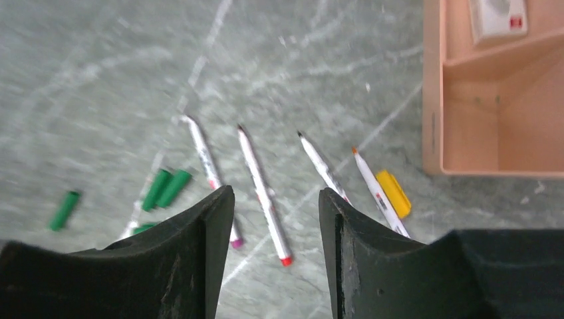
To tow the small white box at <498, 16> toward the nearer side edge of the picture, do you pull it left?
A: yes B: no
B: no
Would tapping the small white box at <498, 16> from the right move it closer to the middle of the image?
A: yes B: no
A: yes
